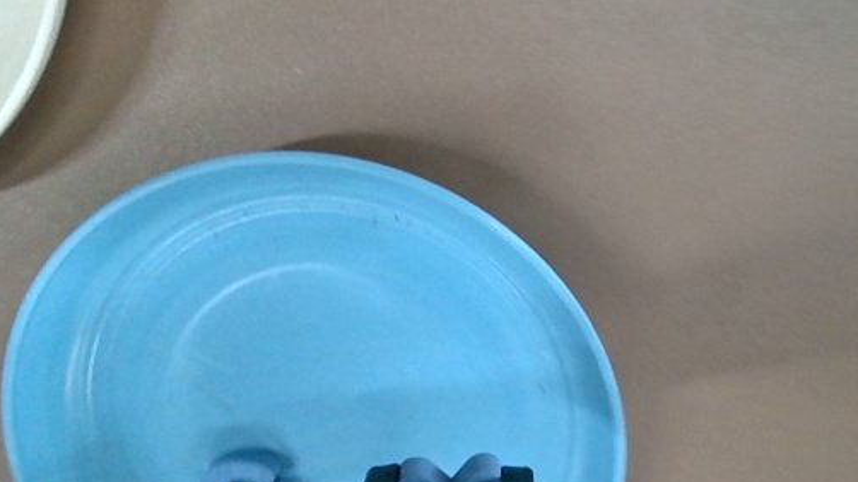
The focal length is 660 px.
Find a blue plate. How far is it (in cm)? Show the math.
Position in the image: (320, 311)
Opposite edges: (2, 400), (592, 329)
Size in the image = sqrt((592 - 2)^2 + (400 - 329)^2) = 594 px
Physical size ≈ 18.5 cm
Distance from the camera = focal length * physical size / size in the image = 660 * 18.5 / 594 = 20.6 cm
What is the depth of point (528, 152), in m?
0.206
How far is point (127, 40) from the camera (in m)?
0.199
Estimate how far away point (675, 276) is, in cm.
21.7
